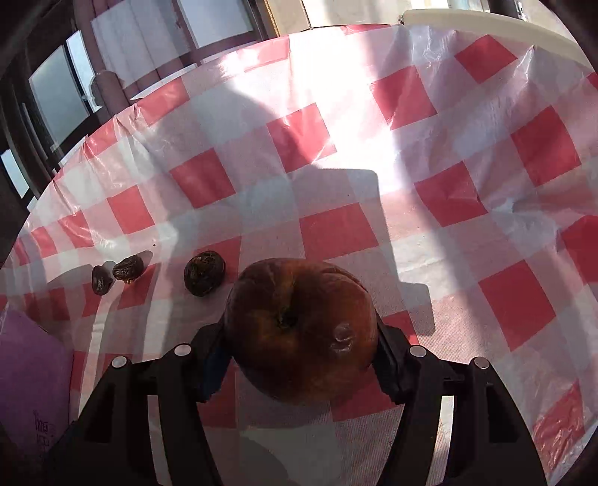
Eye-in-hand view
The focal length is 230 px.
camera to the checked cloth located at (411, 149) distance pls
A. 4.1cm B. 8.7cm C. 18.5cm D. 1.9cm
C
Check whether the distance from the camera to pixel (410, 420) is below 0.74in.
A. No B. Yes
A
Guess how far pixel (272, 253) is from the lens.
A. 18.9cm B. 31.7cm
A
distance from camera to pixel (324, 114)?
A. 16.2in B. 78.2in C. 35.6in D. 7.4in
D
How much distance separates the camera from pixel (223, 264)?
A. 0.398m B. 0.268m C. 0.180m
C
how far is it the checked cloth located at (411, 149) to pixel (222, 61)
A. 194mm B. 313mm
A
